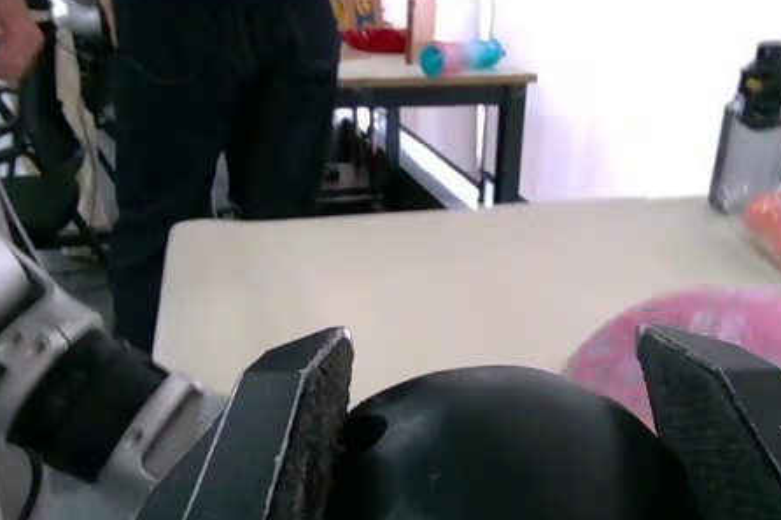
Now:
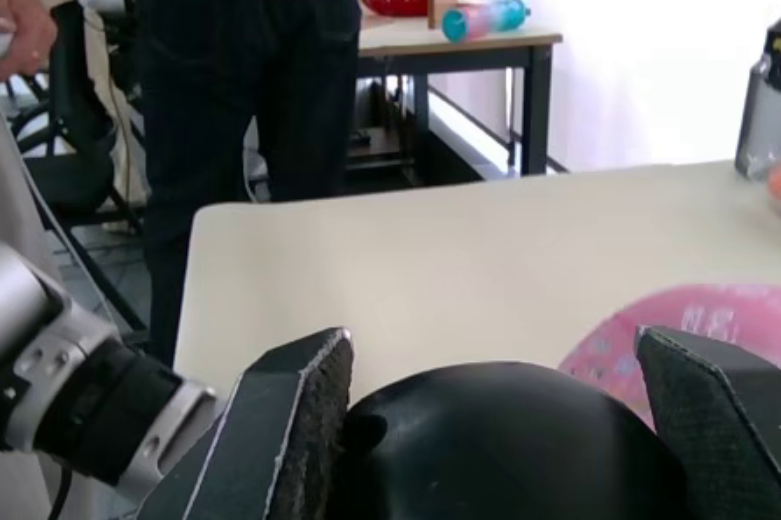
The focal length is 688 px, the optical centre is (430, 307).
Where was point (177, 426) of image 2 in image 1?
[164, 420]
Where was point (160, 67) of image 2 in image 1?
[137, 86]
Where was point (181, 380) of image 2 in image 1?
[167, 373]
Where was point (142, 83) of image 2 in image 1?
[116, 103]
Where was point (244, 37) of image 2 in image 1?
[224, 60]
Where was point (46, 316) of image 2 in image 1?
[26, 300]
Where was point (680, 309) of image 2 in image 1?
[687, 311]
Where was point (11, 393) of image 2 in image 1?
out of view
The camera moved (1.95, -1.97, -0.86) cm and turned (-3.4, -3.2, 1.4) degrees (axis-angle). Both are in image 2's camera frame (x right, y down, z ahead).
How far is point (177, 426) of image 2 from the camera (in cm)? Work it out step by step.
Same point in image 1: (164, 420)
Lens distortion: small
Corrected for the turn = (164, 420) rotated by (3.4, 3.2, -1.4) degrees = (211, 382)
Parallax in y = 382 - 426 = -44 px
Pixels from centre = 382 - 307 = 75 px
Depth = (focal length * move down - pixels from centre * move ahead) / parallax = (688 * (-1.97) - 75 * (-0.86)) / (-44) = (-1355.36 - (-64.5)) / (-44) = -1290.86 / (-44) = 29.3 cm
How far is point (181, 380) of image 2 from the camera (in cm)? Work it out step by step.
Same point in image 1: (167, 373)
Lens distortion: small
Corrected for the turn = (167, 373) rotated by (3.4, 3.2, -1.4) degrees = (212, 337)
Parallax in y = 337 - 380 = -43 px
Pixels from centre = 337 - 307 = 30 px
Depth = (focal length * move down - pixels from centre * move ahead) / parallax = (688 * (-1.97) - 30 * (-0.86)) / (-43) = (-1355.36 - (-25.8)) / (-43) = -1329.56 / (-43) = 30.9 cm
